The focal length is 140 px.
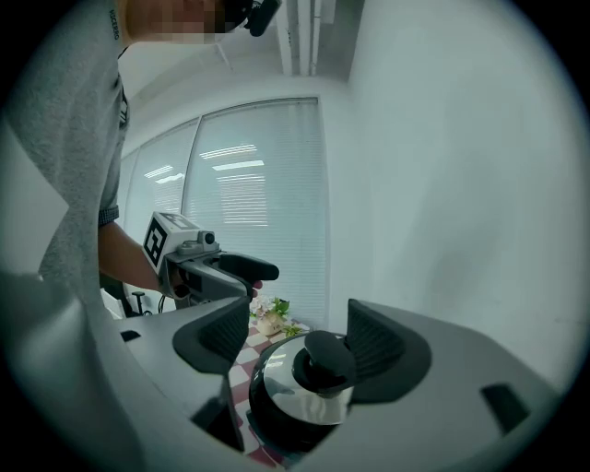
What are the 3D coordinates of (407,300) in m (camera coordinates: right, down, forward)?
(0.447, 0.276, 0.441)

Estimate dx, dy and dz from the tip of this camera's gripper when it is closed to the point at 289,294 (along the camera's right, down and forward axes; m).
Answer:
(-0.033, 0.327, 0.706)

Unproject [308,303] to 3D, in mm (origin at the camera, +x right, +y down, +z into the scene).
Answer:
(74, 439, 803)

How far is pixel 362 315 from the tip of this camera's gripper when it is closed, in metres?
0.06

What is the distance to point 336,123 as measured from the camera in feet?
2.67

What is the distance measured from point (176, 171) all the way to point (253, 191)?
2.607 feet

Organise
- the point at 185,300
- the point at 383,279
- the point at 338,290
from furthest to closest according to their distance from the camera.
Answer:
the point at 338,290 → the point at 383,279 → the point at 185,300

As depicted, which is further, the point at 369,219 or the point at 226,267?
the point at 369,219

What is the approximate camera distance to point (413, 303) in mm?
401

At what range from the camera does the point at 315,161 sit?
83.6 cm

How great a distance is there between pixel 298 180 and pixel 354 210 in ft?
1.28

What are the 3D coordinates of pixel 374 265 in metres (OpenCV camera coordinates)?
(0.465, 0.197, 0.751)

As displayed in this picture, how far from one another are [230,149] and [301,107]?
25.17 inches

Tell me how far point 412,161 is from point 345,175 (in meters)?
0.42

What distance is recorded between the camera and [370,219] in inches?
30.35

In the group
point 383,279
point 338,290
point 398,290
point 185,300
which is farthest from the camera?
point 338,290

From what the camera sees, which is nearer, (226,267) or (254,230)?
(226,267)

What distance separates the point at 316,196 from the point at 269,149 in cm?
46.5

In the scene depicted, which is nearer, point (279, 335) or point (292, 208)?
point (279, 335)

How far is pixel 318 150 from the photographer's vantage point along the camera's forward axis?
83.8cm

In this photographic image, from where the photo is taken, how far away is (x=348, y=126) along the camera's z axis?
806 millimetres

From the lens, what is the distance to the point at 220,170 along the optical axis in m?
0.88

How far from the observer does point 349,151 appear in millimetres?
799

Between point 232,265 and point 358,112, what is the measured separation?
4.025 feet

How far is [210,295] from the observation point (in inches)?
4.66

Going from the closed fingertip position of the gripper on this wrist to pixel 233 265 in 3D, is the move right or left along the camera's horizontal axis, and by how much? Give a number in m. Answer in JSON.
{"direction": "left", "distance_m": 0.093}

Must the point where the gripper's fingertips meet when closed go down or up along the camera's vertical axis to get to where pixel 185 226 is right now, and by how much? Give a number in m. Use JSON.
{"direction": "up", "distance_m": 0.063}
